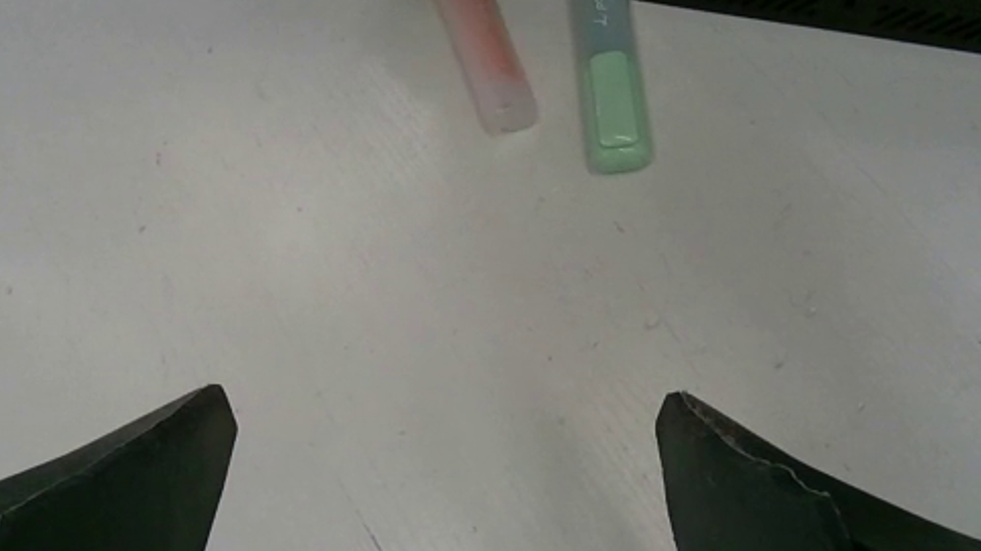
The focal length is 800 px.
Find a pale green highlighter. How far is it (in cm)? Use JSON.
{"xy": [619, 139], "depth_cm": 30.1}
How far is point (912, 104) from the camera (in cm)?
30.2
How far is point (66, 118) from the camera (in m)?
0.368
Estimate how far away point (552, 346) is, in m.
0.300
